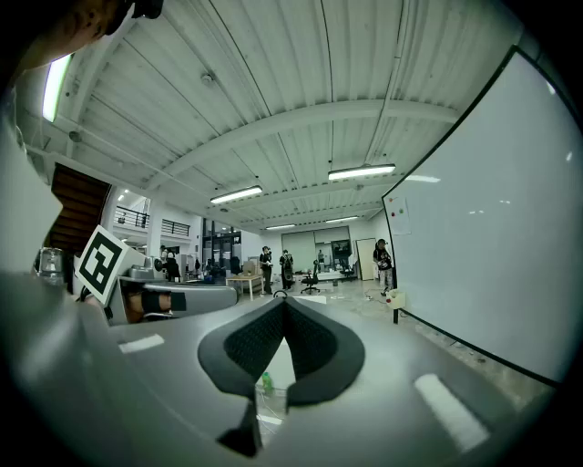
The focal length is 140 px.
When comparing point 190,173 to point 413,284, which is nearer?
point 413,284

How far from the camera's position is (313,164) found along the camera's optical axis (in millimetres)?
2449

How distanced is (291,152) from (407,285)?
2.30 meters

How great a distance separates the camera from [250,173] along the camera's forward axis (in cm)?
259.0

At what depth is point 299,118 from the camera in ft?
4.32

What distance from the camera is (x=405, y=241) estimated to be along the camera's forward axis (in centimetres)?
77.7

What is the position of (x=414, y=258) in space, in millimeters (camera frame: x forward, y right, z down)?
(692, 804, 177)

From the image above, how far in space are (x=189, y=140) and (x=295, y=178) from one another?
2103 millimetres

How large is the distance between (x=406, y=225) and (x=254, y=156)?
229.0cm

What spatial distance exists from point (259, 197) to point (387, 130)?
3165 millimetres

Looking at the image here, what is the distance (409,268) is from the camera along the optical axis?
747 mm

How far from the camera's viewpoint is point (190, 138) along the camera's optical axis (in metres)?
1.48

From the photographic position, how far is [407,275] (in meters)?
0.76

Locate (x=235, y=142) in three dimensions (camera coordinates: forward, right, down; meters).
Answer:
(1.530, -0.697, -1.139)

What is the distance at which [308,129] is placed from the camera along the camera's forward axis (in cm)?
166.0

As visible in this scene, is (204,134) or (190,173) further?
(190,173)

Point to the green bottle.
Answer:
(266, 383)
